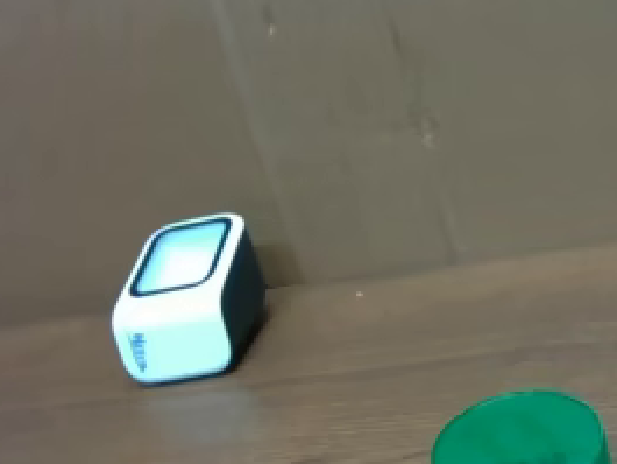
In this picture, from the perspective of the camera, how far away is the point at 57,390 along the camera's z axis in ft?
2.17

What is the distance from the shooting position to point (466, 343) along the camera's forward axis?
511 millimetres

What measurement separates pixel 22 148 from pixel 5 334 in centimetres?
19.7

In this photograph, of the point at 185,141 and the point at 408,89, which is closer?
the point at 408,89

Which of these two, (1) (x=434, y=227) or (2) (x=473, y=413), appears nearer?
(2) (x=473, y=413)

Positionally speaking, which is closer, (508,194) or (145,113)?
(508,194)

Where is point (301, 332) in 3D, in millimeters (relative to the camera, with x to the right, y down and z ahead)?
(-4, 80, 616)

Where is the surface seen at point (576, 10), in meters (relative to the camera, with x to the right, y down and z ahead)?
(0.194, -0.162, 0.534)

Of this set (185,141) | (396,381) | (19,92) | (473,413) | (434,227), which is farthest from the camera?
(19,92)

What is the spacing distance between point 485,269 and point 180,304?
240 mm

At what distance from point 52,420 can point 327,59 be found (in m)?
0.35

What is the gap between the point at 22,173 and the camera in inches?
31.23

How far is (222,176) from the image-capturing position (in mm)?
707

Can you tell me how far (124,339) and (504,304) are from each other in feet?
0.94

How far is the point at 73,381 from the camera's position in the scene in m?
0.67

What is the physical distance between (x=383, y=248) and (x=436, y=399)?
0.23 m

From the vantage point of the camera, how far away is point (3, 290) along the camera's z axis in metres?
0.87

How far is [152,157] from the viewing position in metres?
0.73

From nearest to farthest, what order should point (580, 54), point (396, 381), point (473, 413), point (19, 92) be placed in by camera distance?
point (473, 413)
point (396, 381)
point (580, 54)
point (19, 92)

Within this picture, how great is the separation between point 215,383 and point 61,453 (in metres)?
0.11

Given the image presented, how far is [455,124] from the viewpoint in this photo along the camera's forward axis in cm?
60.3

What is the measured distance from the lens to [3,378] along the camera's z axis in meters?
0.72

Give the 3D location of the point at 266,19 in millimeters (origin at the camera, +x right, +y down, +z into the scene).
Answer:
(-29, -166, 630)
